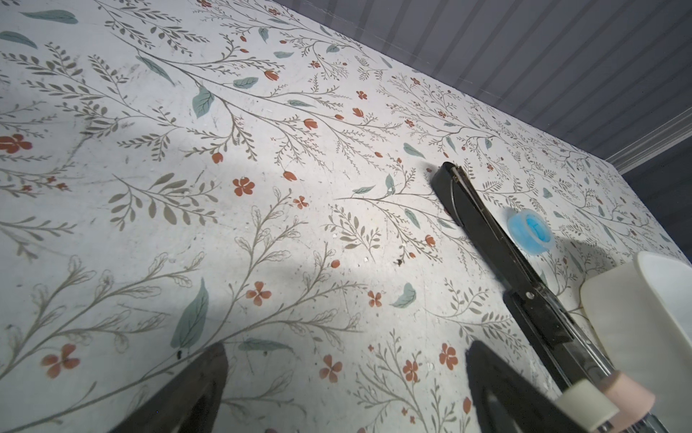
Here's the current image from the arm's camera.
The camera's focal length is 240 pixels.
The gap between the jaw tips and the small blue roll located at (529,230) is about 11.2 inches.
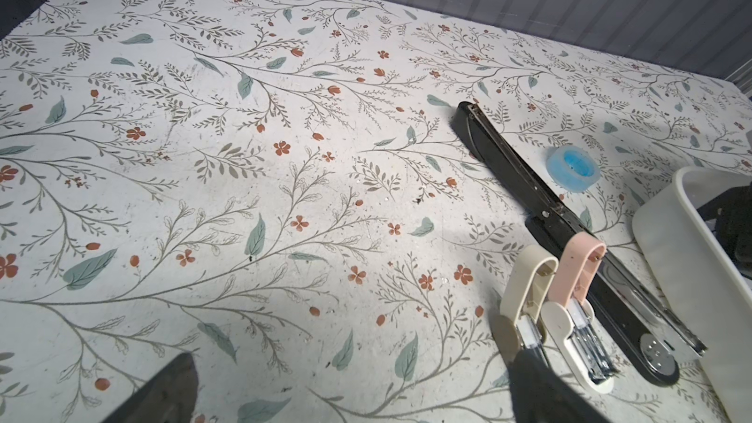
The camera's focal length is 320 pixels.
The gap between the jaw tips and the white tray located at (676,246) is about 14.0 inches.
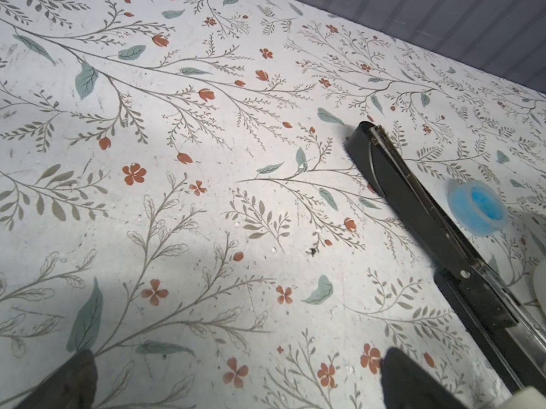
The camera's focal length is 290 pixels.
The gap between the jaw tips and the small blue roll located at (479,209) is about 11.6 inches.
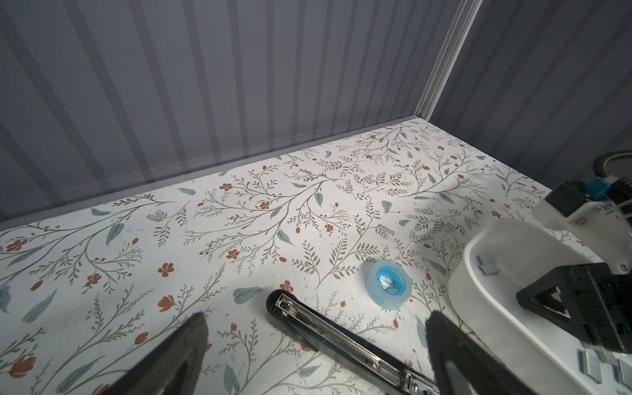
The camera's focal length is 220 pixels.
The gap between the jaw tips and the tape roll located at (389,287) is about 8.2 inches.
